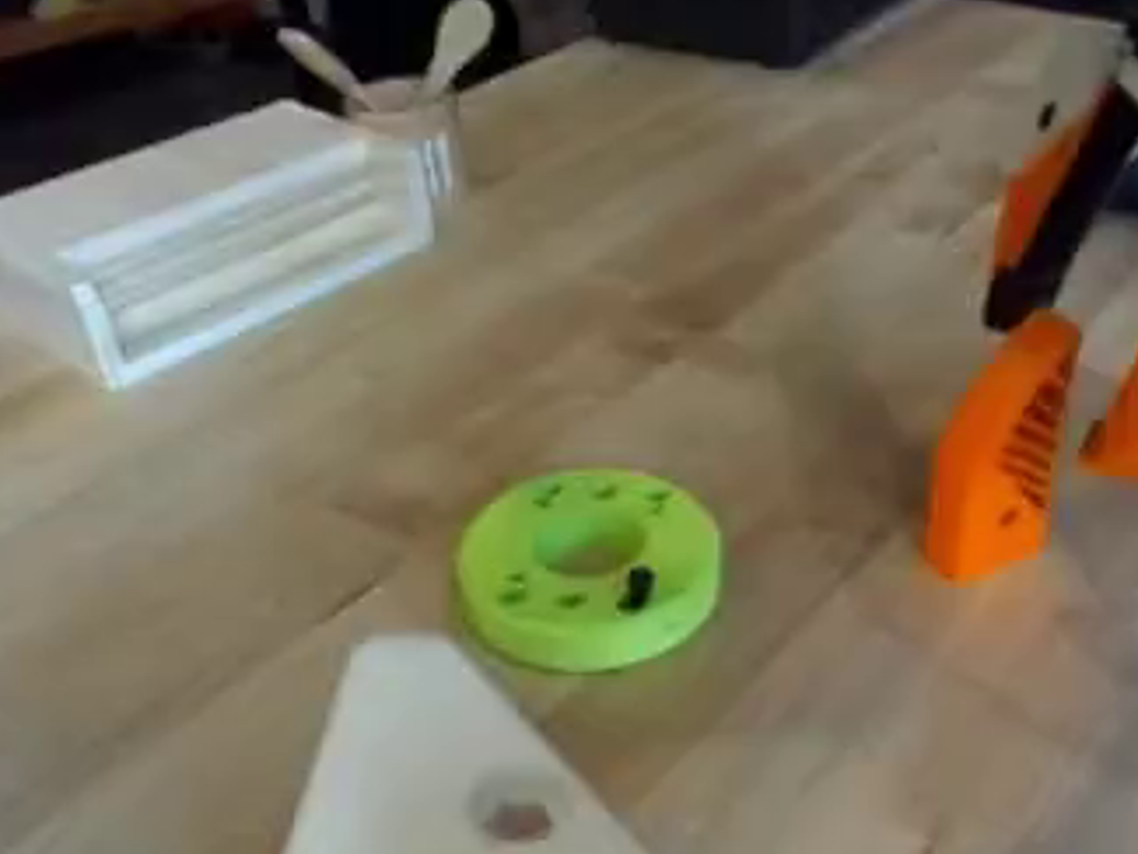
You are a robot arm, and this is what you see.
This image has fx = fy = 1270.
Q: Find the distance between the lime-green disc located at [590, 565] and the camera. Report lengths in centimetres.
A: 44.7 centimetres.
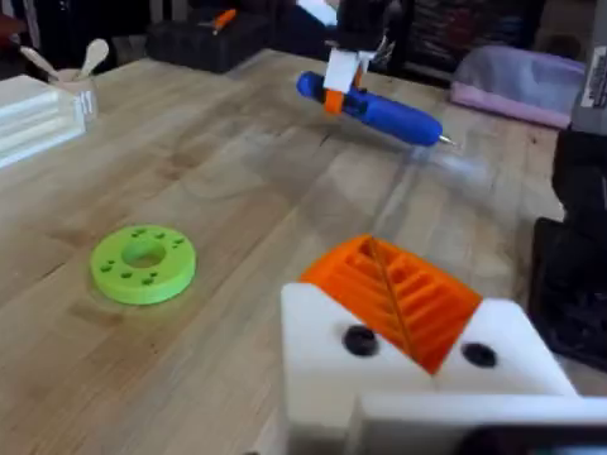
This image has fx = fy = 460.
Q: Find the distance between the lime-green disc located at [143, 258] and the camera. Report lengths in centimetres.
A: 42.4 centimetres.
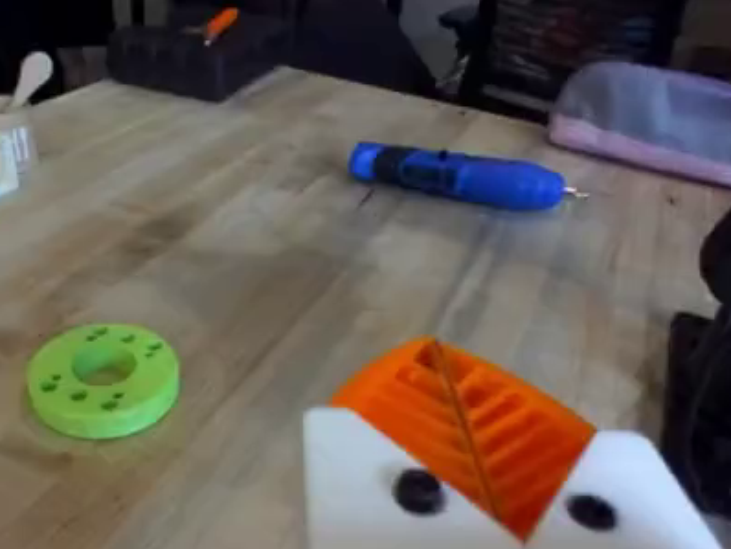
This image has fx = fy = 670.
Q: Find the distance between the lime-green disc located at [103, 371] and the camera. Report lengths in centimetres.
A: 42.4 centimetres.
